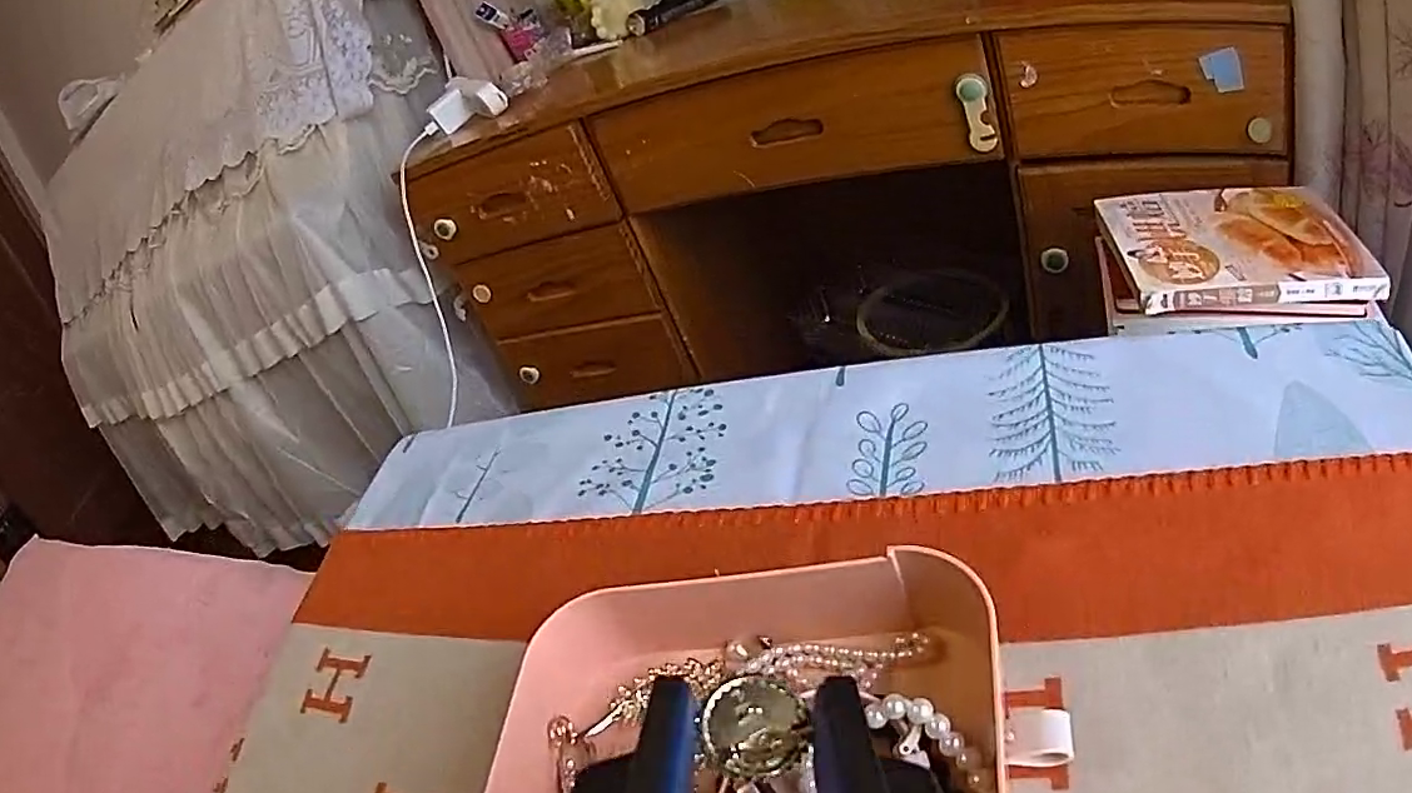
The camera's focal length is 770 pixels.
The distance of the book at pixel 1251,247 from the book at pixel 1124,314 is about 138 millimetres.
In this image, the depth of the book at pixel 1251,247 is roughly 531 millimetres.
